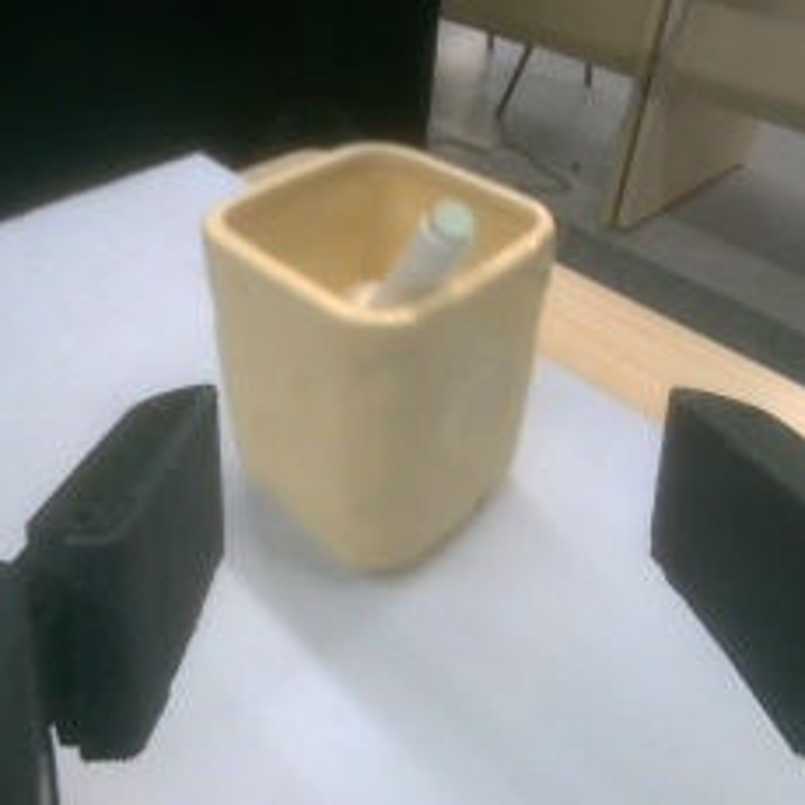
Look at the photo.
From the image, the width of the beige cup is estimated at 9.5 cm.
The longest measurement of the beige cup is around 14.0 cm.
The distance from the small white tube at (x=439, y=243) to the beige cup at (x=376, y=393) is 4.4 cm.
